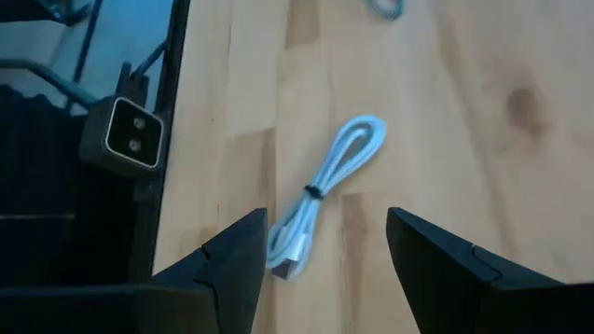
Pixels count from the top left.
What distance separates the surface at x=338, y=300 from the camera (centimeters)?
17.0
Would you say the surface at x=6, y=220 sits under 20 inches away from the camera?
yes
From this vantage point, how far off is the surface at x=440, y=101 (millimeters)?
190
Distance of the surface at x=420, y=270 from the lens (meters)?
0.081
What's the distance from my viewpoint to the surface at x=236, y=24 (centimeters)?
28.0
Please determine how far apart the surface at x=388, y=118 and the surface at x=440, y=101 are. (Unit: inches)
1.3
